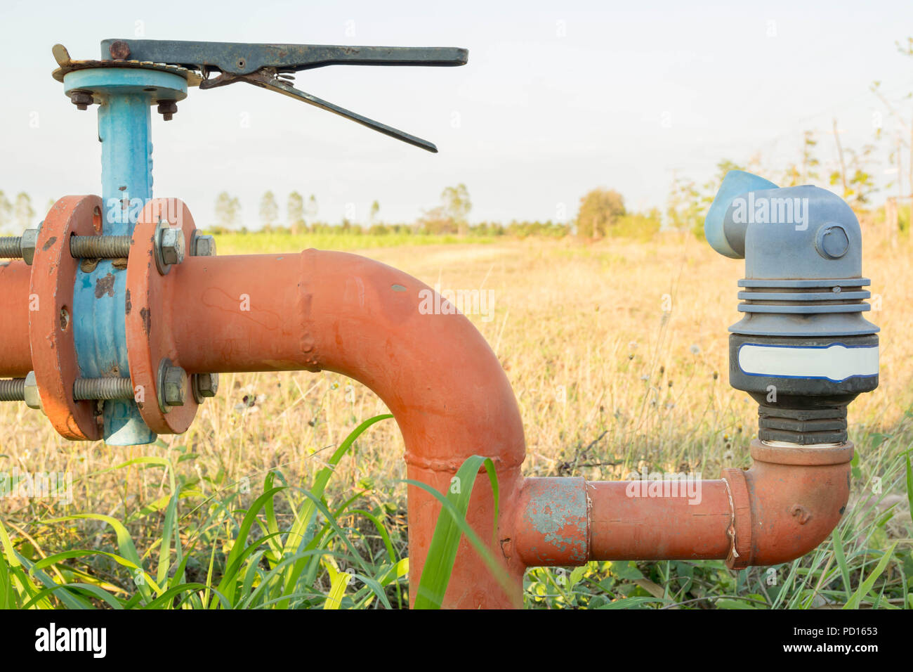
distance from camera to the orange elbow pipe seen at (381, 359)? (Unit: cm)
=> Around 79.4 cm.
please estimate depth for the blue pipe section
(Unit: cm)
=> Around 83.7 cm.
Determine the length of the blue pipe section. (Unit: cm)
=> Around 29.0 cm.
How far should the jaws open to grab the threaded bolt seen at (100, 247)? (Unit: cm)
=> Around 1.6 cm.
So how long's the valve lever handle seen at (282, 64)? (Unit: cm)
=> Around 28.7 cm.
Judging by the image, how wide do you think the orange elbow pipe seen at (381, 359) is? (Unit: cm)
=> Around 8.5 cm.
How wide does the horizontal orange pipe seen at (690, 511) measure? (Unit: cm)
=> Around 6.1 cm.
